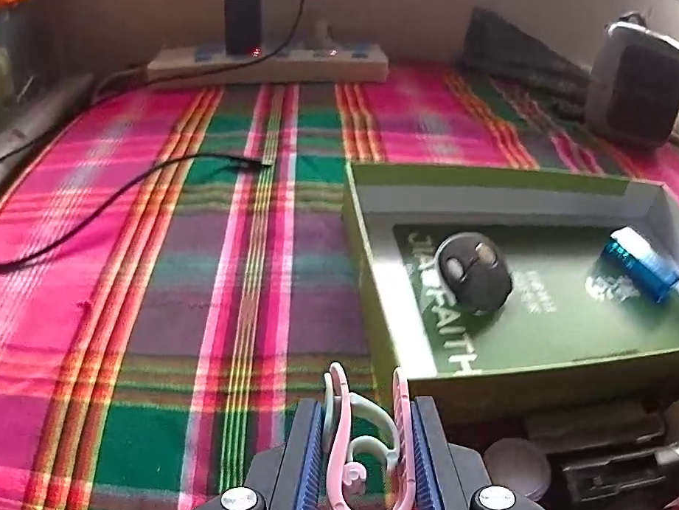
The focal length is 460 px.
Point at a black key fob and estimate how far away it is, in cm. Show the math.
Pixel: (473, 273)
Edge pixels: (453, 234), (497, 310)
Size in pixels = sqrt((497 - 453)^2 + (310 - 234)^2) = 88 px
Physical size: about 4.3 cm
Depth = focal length * physical size / size in pixels = 460 * 4.3 / 88 = 22.5 cm
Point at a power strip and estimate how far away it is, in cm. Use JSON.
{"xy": [268, 69], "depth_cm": 42.2}
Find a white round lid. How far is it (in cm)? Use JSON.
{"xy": [517, 469], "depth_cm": 14.7}
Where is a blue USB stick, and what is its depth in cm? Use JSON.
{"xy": [639, 266], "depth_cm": 24.7}
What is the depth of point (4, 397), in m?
0.16
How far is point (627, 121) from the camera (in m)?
0.40
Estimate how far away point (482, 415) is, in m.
0.17
